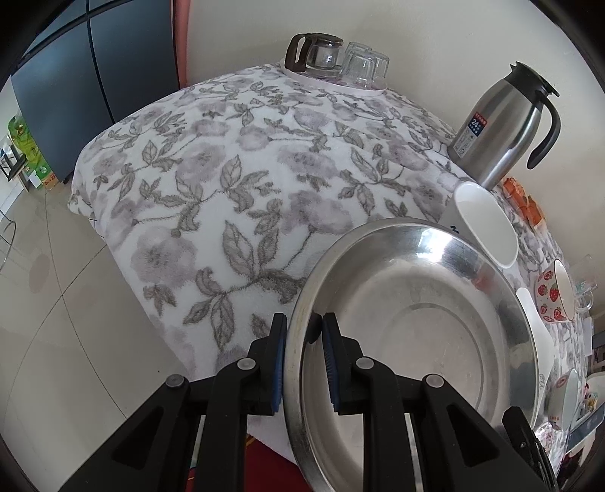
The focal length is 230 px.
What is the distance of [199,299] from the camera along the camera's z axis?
0.580ft

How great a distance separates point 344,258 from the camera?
0.132m

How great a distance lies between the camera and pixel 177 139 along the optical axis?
260 mm

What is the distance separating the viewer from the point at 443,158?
1.073 feet

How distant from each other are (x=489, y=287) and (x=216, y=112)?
1.396ft

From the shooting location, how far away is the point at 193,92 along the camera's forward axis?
0.330 metres

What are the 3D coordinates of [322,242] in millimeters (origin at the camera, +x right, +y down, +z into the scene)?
(20, -17, 218)

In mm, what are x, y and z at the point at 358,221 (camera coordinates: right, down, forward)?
(59, -41, 235)

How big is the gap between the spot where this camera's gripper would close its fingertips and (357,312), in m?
0.039

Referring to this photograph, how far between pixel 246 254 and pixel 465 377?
21.4 centimetres

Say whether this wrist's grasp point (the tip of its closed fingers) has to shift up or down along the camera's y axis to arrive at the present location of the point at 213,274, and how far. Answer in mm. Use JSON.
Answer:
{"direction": "up", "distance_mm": 23}

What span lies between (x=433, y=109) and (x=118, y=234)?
0.705 m

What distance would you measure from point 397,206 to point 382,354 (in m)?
0.184

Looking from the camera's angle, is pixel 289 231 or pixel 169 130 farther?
pixel 169 130

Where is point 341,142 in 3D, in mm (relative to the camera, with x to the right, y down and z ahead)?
(55, -164, 291)

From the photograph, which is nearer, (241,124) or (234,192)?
(234,192)

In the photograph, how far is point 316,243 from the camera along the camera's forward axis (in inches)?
8.49

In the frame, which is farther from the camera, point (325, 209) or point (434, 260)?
point (325, 209)

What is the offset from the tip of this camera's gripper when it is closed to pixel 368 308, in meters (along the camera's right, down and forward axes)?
(0.044, -0.003, 0.017)

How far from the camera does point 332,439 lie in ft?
0.334

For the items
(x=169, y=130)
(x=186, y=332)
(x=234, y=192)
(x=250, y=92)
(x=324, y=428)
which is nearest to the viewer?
(x=324, y=428)

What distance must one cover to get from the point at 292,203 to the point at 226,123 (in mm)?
181

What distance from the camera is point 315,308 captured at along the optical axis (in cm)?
11.1

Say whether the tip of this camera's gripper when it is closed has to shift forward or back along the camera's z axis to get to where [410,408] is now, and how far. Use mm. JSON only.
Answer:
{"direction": "back", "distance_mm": 68}

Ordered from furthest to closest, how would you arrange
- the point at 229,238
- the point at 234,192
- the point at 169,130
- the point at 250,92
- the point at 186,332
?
1. the point at 250,92
2. the point at 169,130
3. the point at 234,192
4. the point at 229,238
5. the point at 186,332

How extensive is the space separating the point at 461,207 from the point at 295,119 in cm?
26.6

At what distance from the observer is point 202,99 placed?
31.8 cm
